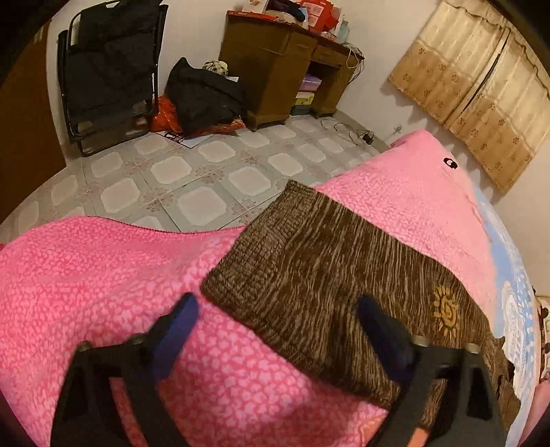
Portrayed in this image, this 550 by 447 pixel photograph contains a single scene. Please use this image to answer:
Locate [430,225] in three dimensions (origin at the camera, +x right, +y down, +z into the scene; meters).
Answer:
(0.195, -0.015, 0.218)

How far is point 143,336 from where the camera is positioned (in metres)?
0.064

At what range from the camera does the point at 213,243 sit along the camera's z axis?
0.422ft

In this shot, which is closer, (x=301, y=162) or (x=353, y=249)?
(x=353, y=249)

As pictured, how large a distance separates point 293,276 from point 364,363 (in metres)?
0.066

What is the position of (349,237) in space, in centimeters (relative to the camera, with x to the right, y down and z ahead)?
(5.5, 0.1, 15.6)

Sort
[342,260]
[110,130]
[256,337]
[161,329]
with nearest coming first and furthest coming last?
[161,329]
[256,337]
[342,260]
[110,130]

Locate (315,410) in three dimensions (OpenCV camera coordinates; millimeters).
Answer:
(20, 89, 81)

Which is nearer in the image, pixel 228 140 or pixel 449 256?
pixel 449 256

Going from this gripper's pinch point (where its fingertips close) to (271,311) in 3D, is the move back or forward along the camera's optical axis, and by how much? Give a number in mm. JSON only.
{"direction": "back", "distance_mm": 27}

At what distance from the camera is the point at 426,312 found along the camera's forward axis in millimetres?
130

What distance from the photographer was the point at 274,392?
0.082m

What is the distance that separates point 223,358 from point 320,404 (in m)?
0.057

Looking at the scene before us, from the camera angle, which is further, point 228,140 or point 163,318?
point 228,140

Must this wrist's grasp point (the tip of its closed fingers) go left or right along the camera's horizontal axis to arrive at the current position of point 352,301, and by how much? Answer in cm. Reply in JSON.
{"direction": "right", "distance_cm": 4.7}

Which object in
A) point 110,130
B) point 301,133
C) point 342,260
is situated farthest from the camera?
point 301,133

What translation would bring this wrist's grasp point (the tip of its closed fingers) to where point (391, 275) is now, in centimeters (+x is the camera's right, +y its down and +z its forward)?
(8.8, -0.5, 1.3)

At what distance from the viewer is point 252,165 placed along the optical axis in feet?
3.387

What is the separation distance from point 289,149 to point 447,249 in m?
1.161

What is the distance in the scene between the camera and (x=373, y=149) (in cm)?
166.4

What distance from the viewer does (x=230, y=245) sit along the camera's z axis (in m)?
0.127

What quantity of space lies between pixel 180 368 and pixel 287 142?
4.446 feet

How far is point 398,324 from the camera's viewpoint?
7.3 cm

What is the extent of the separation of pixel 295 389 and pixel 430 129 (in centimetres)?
202.6

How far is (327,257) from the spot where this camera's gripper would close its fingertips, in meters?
0.041

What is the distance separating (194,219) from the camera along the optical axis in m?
0.769

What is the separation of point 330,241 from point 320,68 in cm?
179.1
